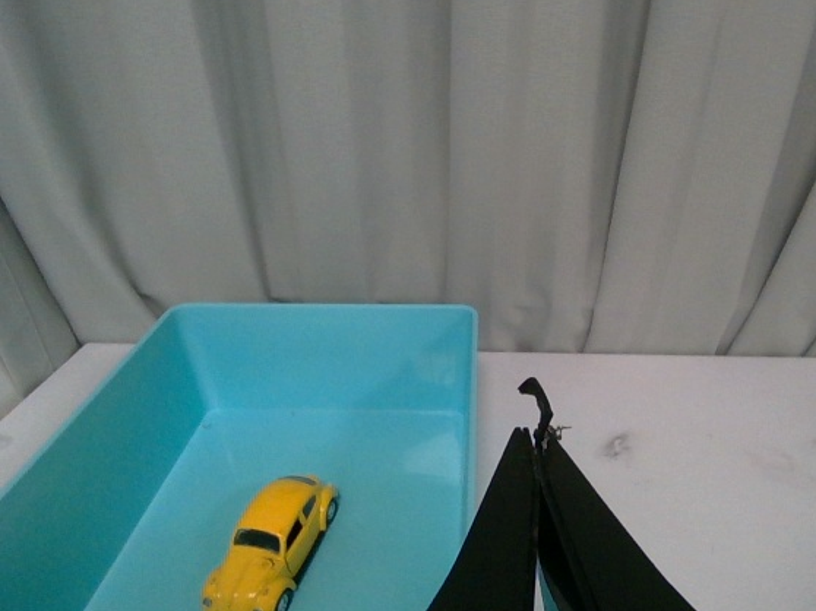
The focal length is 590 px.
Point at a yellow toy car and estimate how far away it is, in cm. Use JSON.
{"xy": [249, 592], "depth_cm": 32.5}
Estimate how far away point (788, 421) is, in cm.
50.6
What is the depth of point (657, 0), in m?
0.390
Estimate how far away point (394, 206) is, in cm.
48.9
